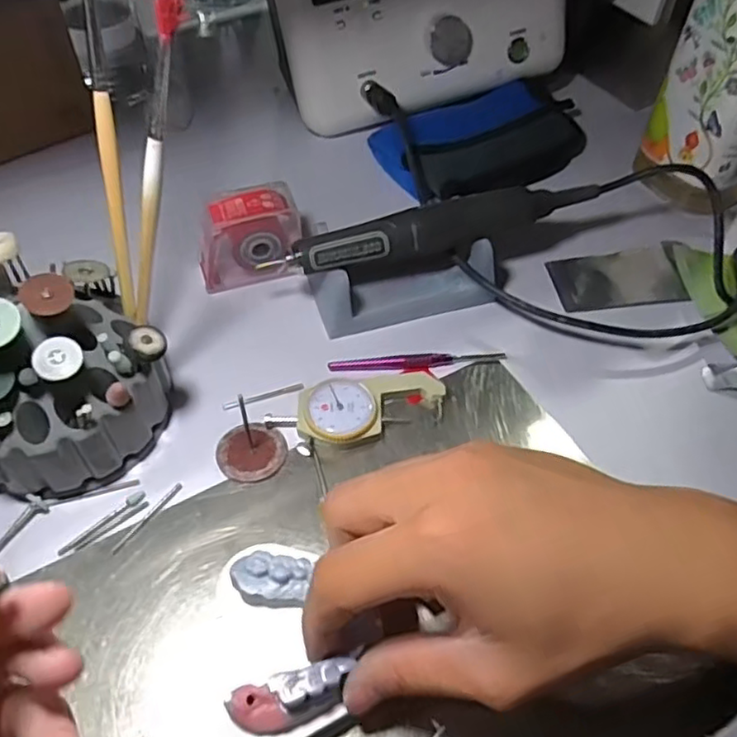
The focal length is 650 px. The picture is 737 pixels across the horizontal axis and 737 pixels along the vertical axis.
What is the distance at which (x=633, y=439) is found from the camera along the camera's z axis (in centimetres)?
35.1

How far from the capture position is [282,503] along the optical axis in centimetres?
31.4

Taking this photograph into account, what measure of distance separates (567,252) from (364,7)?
0.218 meters

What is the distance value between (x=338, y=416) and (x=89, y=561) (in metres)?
0.133

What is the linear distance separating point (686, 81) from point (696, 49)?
1.9cm

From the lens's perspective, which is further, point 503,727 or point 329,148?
point 329,148

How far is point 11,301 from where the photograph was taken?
0.842 feet

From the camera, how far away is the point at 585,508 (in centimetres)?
21.1

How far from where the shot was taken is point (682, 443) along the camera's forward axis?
1.154 feet

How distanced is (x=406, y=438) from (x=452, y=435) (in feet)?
0.079

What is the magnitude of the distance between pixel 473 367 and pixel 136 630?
0.701 feet

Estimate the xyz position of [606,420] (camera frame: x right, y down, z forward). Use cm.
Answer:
(12.9, 2.9, 35.5)

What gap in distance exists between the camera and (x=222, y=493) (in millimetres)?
317

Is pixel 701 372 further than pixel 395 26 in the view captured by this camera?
No

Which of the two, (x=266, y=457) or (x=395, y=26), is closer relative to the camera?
(x=266, y=457)

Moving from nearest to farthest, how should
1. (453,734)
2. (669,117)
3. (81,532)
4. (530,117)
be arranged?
(453,734) < (81,532) < (669,117) < (530,117)

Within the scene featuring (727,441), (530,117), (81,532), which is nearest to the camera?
(81,532)

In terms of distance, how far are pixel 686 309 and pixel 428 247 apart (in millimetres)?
165

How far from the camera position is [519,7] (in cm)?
48.3

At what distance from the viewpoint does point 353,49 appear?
46.1 cm

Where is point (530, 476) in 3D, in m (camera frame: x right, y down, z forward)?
(0.054, 0.036, 0.217)

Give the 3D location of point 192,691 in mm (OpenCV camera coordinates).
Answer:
(-70, 130, 261)

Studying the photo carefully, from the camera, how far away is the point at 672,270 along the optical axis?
1.380ft
